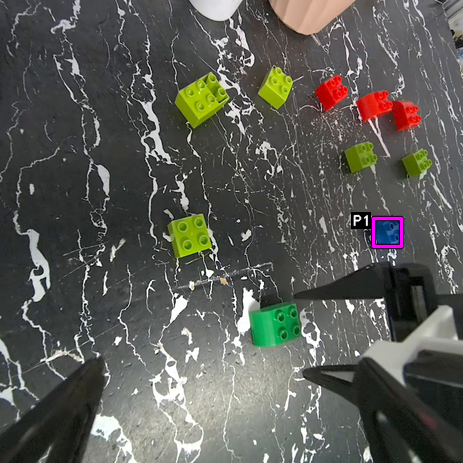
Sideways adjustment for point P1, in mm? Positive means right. 213
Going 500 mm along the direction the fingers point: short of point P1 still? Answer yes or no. No.
